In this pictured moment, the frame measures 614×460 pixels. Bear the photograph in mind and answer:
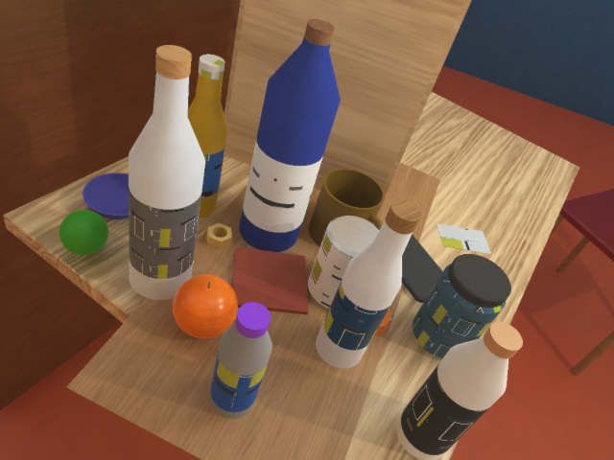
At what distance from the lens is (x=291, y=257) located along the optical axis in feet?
2.337

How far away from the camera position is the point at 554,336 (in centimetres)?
190.3

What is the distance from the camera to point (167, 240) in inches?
21.56

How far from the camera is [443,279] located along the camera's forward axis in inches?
23.89

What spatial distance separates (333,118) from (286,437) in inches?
14.18

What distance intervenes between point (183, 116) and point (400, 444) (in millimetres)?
415

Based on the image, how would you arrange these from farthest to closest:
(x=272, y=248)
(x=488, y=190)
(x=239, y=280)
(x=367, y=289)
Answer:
(x=488, y=190)
(x=272, y=248)
(x=239, y=280)
(x=367, y=289)

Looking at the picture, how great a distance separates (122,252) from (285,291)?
0.716ft

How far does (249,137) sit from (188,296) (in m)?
0.350

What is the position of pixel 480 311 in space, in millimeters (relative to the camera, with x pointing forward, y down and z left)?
(581, 94, -199)

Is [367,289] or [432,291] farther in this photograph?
[432,291]

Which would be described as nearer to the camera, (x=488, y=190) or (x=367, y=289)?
(x=367, y=289)

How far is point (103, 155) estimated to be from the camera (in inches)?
42.39

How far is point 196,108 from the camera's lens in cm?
63.0

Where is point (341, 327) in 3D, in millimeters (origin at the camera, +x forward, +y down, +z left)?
(561, 108, -38)

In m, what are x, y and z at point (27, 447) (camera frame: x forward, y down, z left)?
(1.216, 0.523, 0.673)

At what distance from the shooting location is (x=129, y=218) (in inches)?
21.64

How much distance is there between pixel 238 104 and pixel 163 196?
1.078 feet

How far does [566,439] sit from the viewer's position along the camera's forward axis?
62.55 inches

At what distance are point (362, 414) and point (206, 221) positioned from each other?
13.56 inches

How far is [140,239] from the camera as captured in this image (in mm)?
551

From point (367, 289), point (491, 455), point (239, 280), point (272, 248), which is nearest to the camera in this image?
point (367, 289)

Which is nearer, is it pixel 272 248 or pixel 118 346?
pixel 118 346
